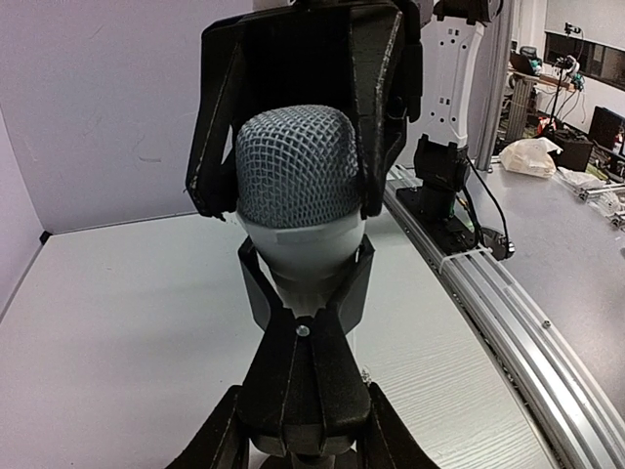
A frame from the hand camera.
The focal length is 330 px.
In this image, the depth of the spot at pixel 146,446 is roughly 262 mm.
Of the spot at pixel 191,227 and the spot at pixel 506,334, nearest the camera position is the spot at pixel 506,334.
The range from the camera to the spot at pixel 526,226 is 546 mm.
